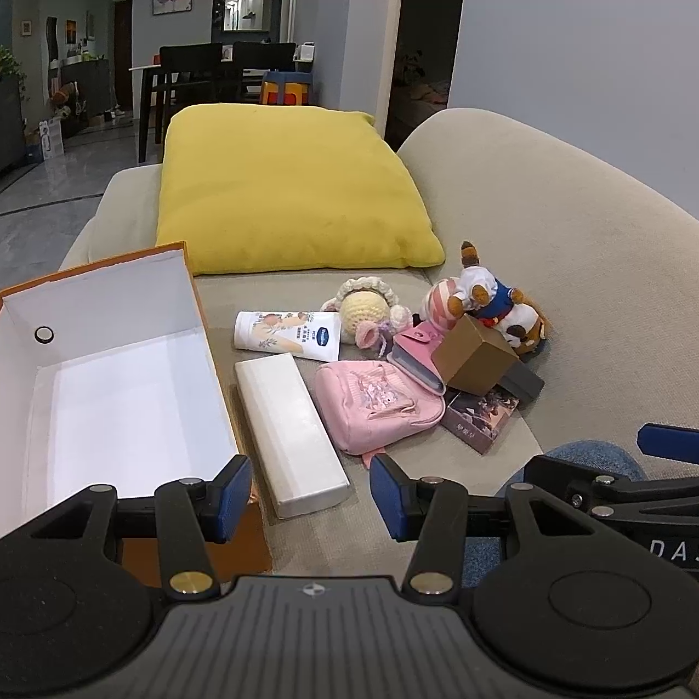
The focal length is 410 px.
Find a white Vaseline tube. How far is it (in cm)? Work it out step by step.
Location: (311, 335)
Edge pixels: (234, 336), (339, 336)
Span in pixels = 339 - 234 = 105 px
Physical span ≈ 9.0 cm
Depth = focal length * physical span / span in pixels = 410 * 9.0 / 105 = 35.1 cm
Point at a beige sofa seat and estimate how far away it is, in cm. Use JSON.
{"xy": [643, 295], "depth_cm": 22.8}
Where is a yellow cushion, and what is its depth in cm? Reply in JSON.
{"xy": [262, 189], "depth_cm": 54.6}
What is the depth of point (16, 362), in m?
0.27
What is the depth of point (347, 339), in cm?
35.3
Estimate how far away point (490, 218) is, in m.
0.48
